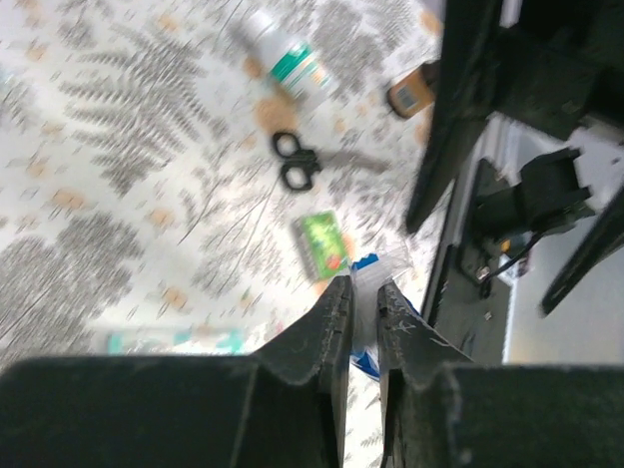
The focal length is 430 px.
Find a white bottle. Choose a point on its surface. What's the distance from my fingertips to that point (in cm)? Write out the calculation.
Where the fingertips would meet: at (363, 287), depth ≈ 14.9 cm
White bottle: at (289, 61), depth ≈ 40.0 cm
Forward = object depth - fingertip depth = 40.0 - 14.9 = 25.1 cm
Right of the fingertips ≈ -7.3 cm
Down from the fingertips ≈ -17.9 cm
Total distance = √(forward² + right² + down²) = √(25.1² + (-7.3)² + (-17.9)²) = 31.7 cm
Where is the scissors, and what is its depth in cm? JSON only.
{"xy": [307, 161], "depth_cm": 42.3}
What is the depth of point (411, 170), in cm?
52.8
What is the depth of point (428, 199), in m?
0.184
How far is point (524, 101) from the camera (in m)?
0.190
